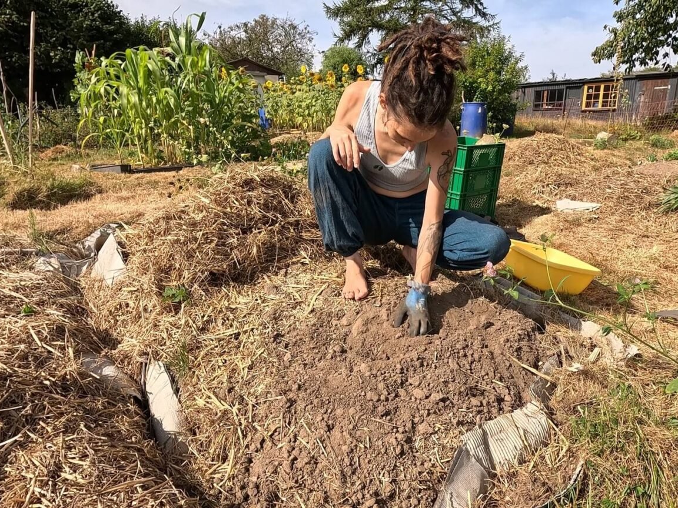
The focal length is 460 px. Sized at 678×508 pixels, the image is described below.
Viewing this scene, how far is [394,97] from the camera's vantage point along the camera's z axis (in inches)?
59.0

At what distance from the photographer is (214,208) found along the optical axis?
2.24 metres

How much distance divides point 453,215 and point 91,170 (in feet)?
14.6

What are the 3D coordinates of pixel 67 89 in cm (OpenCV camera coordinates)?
(-743, -455, 1342)

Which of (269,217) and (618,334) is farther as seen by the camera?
(269,217)

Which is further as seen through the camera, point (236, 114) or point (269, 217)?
point (236, 114)

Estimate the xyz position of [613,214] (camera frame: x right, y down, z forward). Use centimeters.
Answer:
(257, -37, 408)

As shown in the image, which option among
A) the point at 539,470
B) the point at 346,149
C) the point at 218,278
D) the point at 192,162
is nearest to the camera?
the point at 539,470

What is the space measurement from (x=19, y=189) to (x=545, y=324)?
3922 mm

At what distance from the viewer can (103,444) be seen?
1.39 meters

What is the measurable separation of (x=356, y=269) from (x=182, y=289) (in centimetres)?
75

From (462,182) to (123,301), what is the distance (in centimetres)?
234

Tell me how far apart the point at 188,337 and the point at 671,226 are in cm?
389

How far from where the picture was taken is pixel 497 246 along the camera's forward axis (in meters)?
1.71

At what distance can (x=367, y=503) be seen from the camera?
1263mm

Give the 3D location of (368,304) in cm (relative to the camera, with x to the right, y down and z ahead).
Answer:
(12, 20, 179)

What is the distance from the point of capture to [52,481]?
49.9 inches

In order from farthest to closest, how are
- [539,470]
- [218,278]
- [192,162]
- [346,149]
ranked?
[192,162]
[218,278]
[346,149]
[539,470]

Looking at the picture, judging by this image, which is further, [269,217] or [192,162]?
[192,162]

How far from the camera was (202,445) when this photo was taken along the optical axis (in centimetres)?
150

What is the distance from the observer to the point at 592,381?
1516mm

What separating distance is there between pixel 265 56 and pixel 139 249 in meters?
30.1

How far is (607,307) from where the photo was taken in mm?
2317
